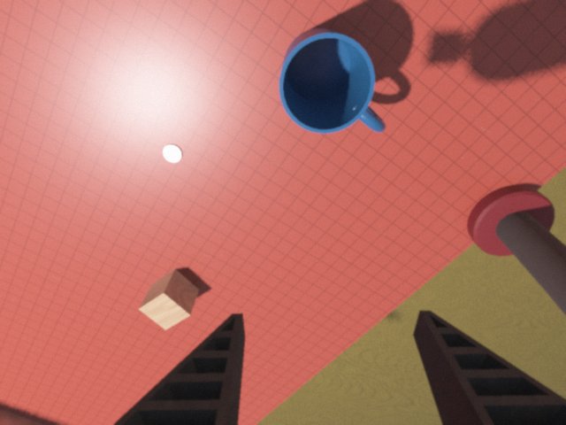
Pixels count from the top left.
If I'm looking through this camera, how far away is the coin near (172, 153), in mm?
385mm
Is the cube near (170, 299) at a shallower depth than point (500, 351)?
yes
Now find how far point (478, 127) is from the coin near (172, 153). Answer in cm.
33.3cm
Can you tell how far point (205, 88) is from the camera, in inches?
13.8in
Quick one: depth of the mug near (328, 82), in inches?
13.4in
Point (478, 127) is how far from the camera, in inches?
14.3in
